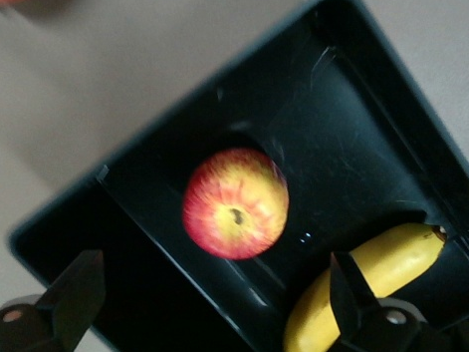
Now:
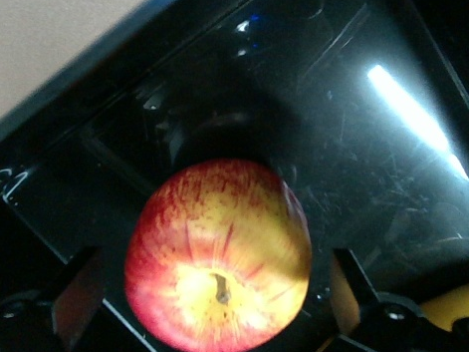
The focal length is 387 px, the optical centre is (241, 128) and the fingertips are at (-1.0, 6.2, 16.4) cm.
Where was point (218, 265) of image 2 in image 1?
[236, 202]
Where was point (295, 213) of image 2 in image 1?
[278, 177]
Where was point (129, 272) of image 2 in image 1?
[186, 208]
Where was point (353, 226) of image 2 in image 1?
[319, 190]
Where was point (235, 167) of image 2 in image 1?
[243, 151]
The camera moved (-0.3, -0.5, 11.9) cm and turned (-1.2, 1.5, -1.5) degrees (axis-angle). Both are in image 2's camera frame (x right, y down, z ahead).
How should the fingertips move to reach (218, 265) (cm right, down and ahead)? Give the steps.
Match in image 1: (236, 202)
Lens distortion: small
Corrected for the turn = (236, 202) rotated by (1.2, -1.5, 1.5) degrees = (224, 193)
Disparity in y = 193 - 265 = -72 px
Pixels from centre = 193 - 128 = 65 px
Depth = (focal length × move down - pixels from centre × move ahead) / disparity = (387 × (-0.5) - 65 × 11.9) / (-72) = (-193.5 - 773.5) / (-72) = -967 / (-72) = 13.4 cm
Right of the camera = (x - centre x) × depth / focal length = (218 - 241) × 13.4 / 387 = -0.8 cm
Down from the camera = (y - centre y) × depth / focal length = (265 - 128) × 13.4 / 387 = 4.7 cm
Offset = (right, down, depth) - fingertips = (-0.8, 4.7, 13.4) - (-1.0, 6.2, 16.4) = (0.2, -1.5, -3.0) cm
Between the fingers? maybe
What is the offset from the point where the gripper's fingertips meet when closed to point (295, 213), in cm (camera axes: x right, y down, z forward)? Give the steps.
Match in image 1: (278, 177)
Lens distortion: small
Corrected for the turn = (278, 177) rotated by (1.2, -1.5, 1.5) degrees = (267, 170)
Disparity in y = 170 - 213 = -43 px
Pixels from centre = 170 - 128 = 42 px
Depth = (focal length × move down - pixels from centre × move ahead) / disparity = (387 × (-0.5) - 42 × 11.9) / (-43) = (-193.5 - 499.8) / (-43) = -693.3 / (-43) = 16.1 cm
Right of the camera = (x - centre x) × depth / focal length = (295 - 241) × 16.1 / 387 = 2.2 cm
Down from the camera = (y - centre y) × depth / focal length = (213 - 128) × 16.1 / 387 = 3.5 cm
Offset = (right, down, depth) - fingertips = (2.2, 3.5, 16.1) - (-1.0, 6.2, 16.4) = (3.2, -2.7, -0.3) cm
Between the fingers? no
